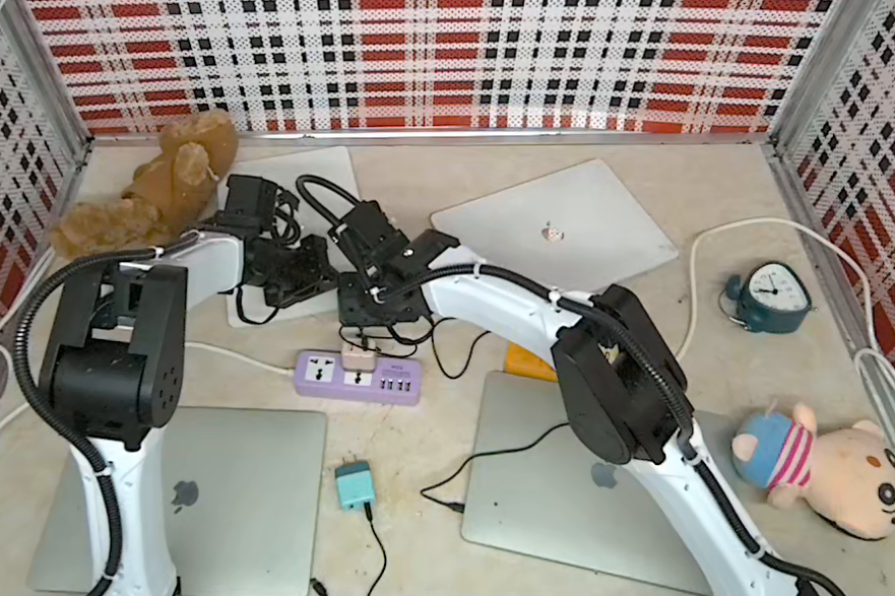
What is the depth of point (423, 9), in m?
1.11
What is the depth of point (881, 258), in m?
1.04
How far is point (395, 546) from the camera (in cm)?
83.6
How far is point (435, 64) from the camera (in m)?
1.20
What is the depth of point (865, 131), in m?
1.07
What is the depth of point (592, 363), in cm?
60.0
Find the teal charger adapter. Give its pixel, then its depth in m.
(356, 487), 0.853 m
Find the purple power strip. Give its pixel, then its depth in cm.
(319, 373), 93.6 cm
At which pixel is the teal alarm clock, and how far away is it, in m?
(771, 295), 0.986 m
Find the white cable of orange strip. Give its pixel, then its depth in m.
(760, 219), 1.121 m
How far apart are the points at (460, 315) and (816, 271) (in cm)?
65.8
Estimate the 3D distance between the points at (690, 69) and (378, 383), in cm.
71.0
